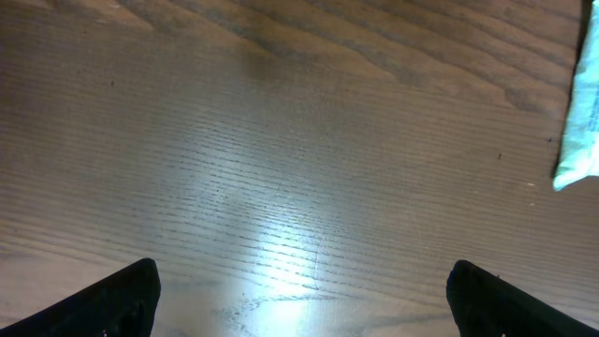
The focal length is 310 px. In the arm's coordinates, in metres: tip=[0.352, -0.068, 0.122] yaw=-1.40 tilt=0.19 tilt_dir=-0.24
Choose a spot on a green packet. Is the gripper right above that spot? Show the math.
Green packet: pixel (578, 157)
Where the gripper would land: (286, 162)
Error right in the picture ≈ 0.232 m
Error up in the picture ≈ 0.002 m
Picture right, in the arm's axes = (cos(yaw), sin(yaw)) = (cos(-1.40), sin(-1.40)) = (0.170, -0.985)
Picture up, in the arm's axes = (-sin(yaw), cos(yaw)) = (0.985, 0.170)
Move = error right × picture right + error up × picture up = 0.232 × (0.170, -0.985) + 0.002 × (0.985, 0.170) = (0.041, -0.228) m
Target = tip + move = (0.352, -0.068) + (0.041, -0.228) = (0.393, -0.296) m
Distance to move = √(0.041² + (-0.228)²) = 0.232 m
Lined up (within 0.02 m)? 0.232 ≥ 0.02, so no
